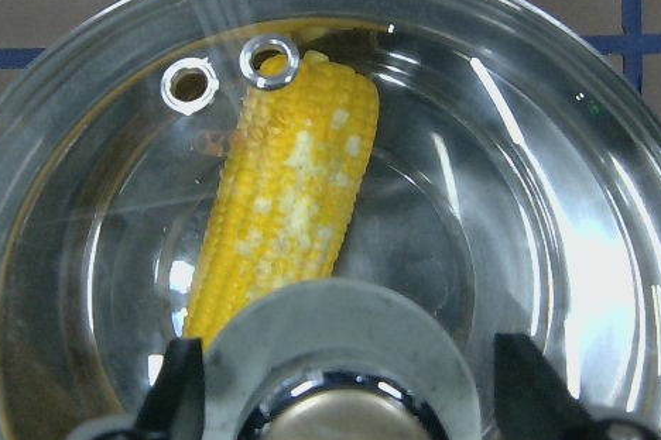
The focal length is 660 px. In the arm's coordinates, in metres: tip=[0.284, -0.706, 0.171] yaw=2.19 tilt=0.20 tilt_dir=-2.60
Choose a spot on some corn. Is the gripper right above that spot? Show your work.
Corn: at (302, 137)
Going straight down, the gripper lands at: (347, 364)
Gap right in the picture ≈ -0.009 m
Gap up in the picture ≈ 0.060 m
Picture right, in the arm's axes = (cos(yaw), sin(yaw)) = (cos(2.19), sin(2.19)) = (-0.580, 0.814)
Picture up, in the arm's axes = (-sin(yaw), cos(yaw)) = (-0.814, -0.580)
Move = gap right · picture right + gap up · picture up = -0.009 · (-0.580, 0.814) + 0.060 · (-0.814, -0.580) = (-0.044, -0.042) m
Goal = tip + move = (0.284, -0.706) + (-0.044, -0.042) = (0.240, -0.748) m
Length of the move = √((-0.044)² + (-0.042)²) = 0.061 m
Lined up (within 0.02 m)? 0.061 ≥ 0.02, so no
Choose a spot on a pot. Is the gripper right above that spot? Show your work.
Pot: at (531, 205)
Going straight down, the gripper lands at: (347, 364)
Gap right in the picture ≈ 0.076 m
Gap up in the picture ≈ 0.034 m
Picture right, in the arm's axes = (cos(yaw), sin(yaw)) = (cos(2.19), sin(2.19)) = (-0.580, 0.814)
Picture up, in the arm's axes = (-sin(yaw), cos(yaw)) = (-0.814, -0.580)
Move = gap right · picture right + gap up · picture up = 0.076 · (-0.580, 0.814) + 0.034 · (-0.814, -0.580) = (-0.072, 0.042) m
Goal = tip + move = (0.284, -0.706) + (-0.072, 0.042) = (0.212, -0.664) m
Length of the move = √((-0.072)² + 0.042²) = 0.083 m
Lined up (within 0.02 m)? 0.083 ≥ 0.02, so no
